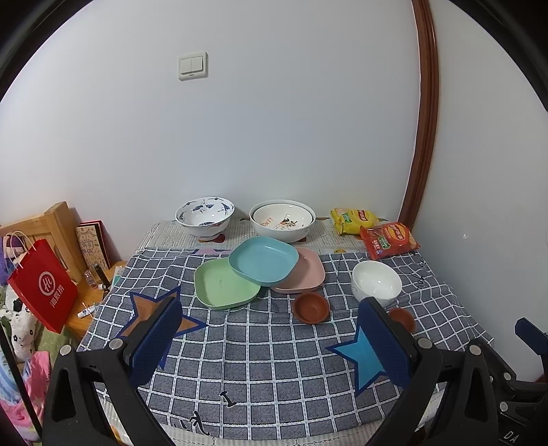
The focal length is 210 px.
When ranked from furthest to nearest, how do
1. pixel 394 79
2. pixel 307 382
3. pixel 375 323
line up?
pixel 394 79, pixel 307 382, pixel 375 323

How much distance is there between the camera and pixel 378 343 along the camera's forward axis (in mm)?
81

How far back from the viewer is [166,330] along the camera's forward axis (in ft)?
0.276

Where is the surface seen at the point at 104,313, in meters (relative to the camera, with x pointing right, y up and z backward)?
(-0.368, -0.166, -0.337)

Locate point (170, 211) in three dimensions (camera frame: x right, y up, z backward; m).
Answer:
(-0.362, 0.098, -0.693)

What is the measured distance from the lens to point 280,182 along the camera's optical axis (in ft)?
2.225

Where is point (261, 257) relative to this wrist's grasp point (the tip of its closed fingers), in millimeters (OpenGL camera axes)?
(-23, -11, -370)

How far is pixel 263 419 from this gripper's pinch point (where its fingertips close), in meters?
0.261

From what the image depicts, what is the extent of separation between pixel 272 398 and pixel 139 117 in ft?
2.617

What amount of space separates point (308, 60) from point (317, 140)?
27.0 cm

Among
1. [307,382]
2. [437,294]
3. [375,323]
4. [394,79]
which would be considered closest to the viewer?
[375,323]

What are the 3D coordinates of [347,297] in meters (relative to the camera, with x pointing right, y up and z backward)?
(0.172, -0.133, -0.442)

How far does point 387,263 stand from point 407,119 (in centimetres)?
53.2

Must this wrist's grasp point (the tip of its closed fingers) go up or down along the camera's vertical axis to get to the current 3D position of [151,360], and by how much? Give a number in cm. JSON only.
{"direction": "down", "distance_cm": 1.7}

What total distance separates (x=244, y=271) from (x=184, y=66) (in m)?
0.609

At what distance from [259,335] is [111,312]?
0.330 metres

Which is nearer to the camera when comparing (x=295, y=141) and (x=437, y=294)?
(x=437, y=294)

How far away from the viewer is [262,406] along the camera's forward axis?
252mm

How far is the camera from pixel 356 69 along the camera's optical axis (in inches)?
18.38

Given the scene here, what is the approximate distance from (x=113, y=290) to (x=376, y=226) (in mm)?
750

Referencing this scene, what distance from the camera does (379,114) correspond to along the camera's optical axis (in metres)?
0.556

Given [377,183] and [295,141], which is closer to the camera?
[295,141]

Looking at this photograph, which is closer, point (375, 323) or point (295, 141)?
point (375, 323)

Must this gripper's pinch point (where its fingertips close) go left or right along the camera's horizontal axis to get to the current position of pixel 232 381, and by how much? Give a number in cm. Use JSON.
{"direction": "left", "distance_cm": 6.4}

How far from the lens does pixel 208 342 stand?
1.135 feet

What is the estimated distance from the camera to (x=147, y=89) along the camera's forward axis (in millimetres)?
444

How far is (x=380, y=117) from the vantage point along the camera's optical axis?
56.2 centimetres
